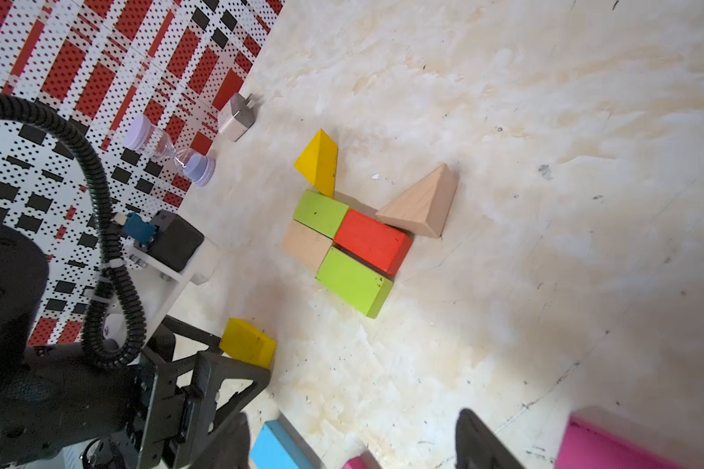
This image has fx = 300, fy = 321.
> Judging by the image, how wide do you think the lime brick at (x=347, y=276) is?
2.9 centimeters
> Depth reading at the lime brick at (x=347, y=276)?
23.4 centimeters
